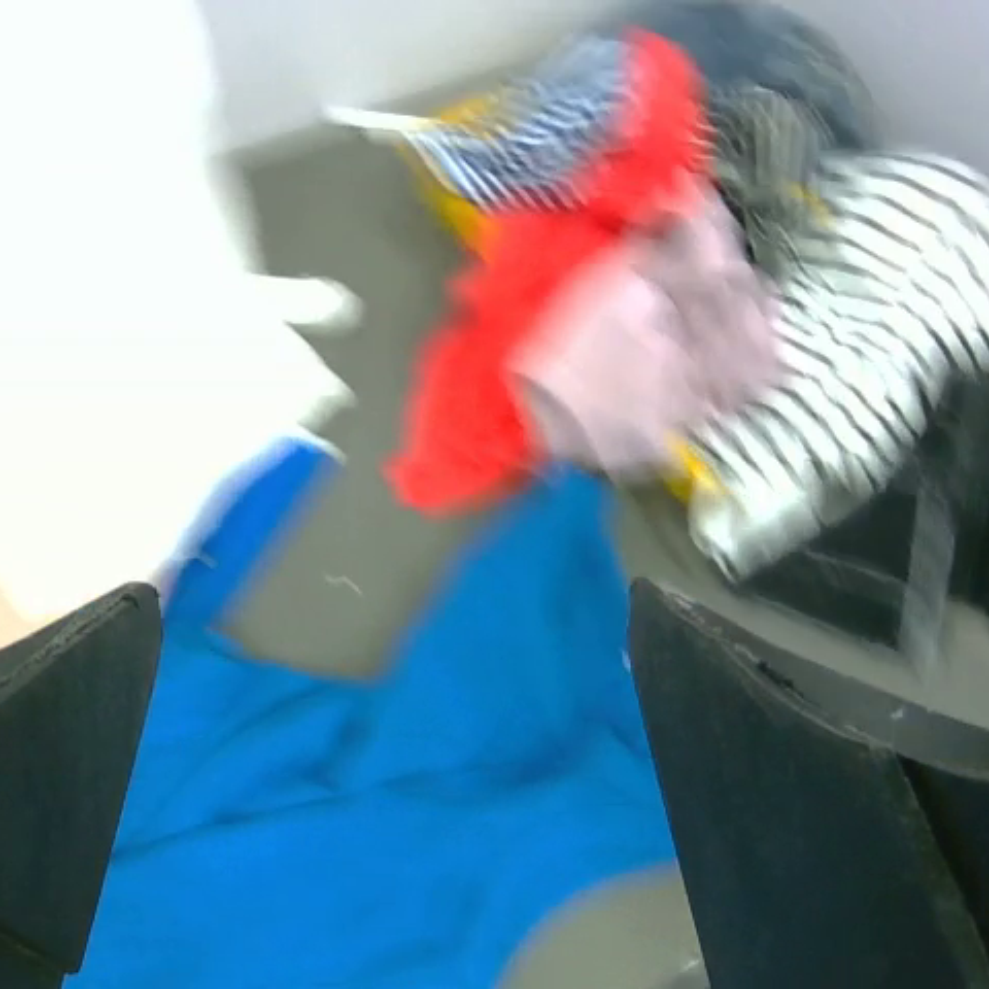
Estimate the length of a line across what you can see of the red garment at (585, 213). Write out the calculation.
Actual size ≈ 35.4 cm
Opposite edges: (417, 506), (679, 51)
Size in the image = √((679 - 417)² + (506 - 51)²) = 525 px
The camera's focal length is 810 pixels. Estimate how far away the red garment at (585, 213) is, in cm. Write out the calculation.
Distance from the camera = focal length · actual size / size in the image = 810 · 35.4 / 525 = 54.6 cm
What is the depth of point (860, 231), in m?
0.583
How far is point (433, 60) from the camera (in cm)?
71.0
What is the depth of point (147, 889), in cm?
45.0
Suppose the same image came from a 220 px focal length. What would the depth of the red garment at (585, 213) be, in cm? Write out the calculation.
Distance from the camera = focal length · actual size / size in the image = 220 · 35.4 / 525 = 14.8 cm
